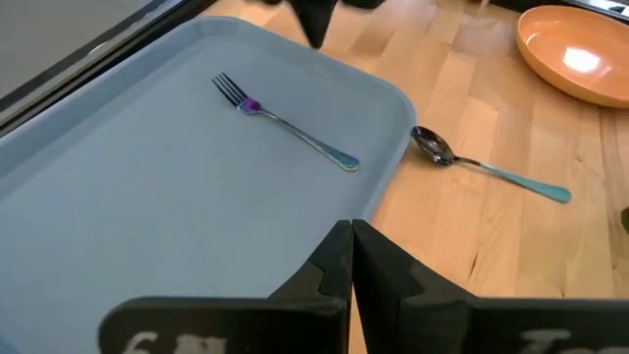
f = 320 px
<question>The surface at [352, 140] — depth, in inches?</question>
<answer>15.4 in or so.</answer>
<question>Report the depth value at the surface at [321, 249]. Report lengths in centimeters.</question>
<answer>Depth: 8.2 cm.</answer>
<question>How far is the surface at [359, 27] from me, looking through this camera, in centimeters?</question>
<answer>That's 53.8 cm.</answer>
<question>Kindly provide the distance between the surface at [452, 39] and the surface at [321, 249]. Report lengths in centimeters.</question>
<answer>Best guess: 58.3 cm.</answer>
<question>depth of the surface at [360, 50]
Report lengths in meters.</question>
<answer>0.500 m, roughly.</answer>
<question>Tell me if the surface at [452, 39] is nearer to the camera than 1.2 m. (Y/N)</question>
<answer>Y.</answer>
